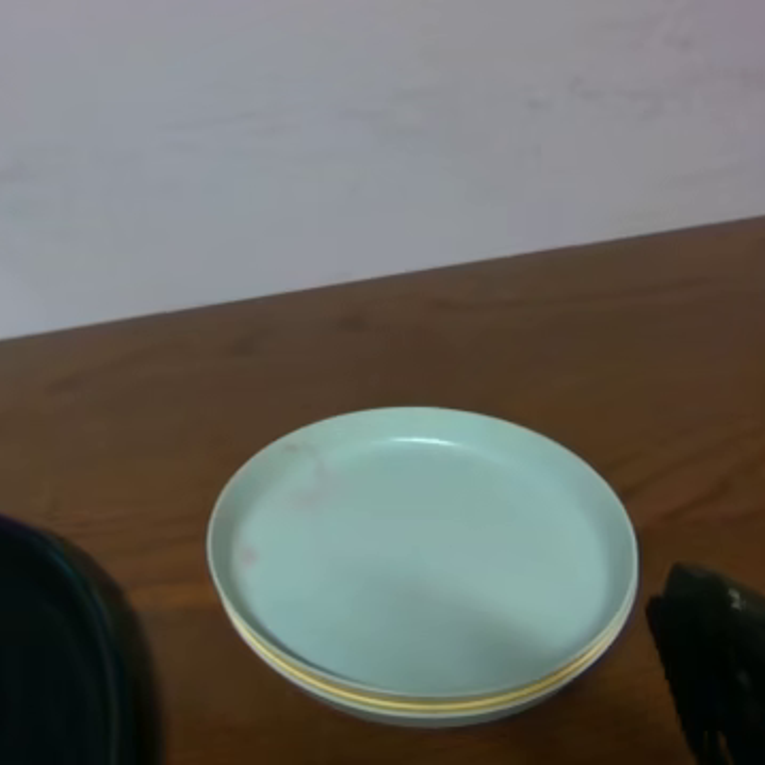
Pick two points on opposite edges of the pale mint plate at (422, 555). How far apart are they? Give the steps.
Physical span ≈ 18.7 cm
Edge pixels: (209, 554), (636, 554)
Span in the image = 636 − 209 = 427 px
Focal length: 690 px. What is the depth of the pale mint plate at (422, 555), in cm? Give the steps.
Distance = focal length × physical span / span in the image = 690 × 18.7 / 427 = 30.2 cm
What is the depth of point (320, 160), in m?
0.569
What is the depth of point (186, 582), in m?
0.337
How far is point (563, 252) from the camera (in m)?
0.631
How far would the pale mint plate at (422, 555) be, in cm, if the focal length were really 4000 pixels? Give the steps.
Distance = focal length × physical span / span in the image = 4000 × 18.7 / 427 = 175.2 cm
